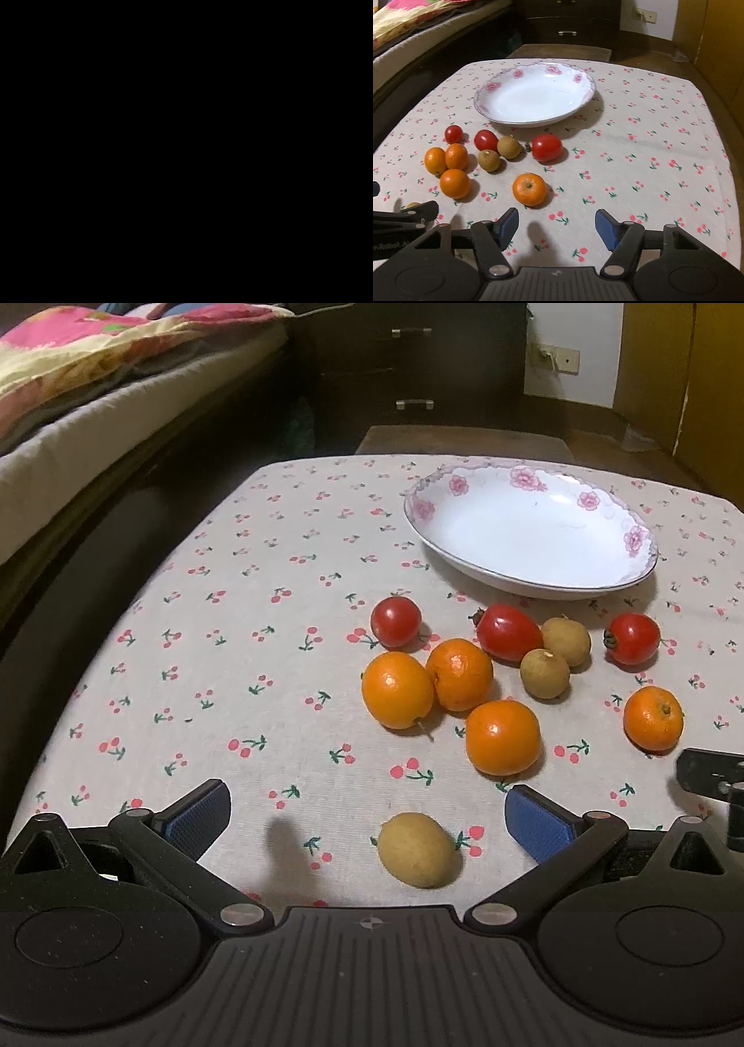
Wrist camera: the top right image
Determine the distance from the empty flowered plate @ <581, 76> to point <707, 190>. about 259 millimeters
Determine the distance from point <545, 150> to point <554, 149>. about 11 millimeters
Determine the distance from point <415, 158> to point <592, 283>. about 309 millimeters
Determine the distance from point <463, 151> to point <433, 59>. about 416 millimeters
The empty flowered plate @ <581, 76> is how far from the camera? about 315 millimeters
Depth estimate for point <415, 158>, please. about 246 millimeters
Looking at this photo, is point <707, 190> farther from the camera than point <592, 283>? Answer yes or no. yes
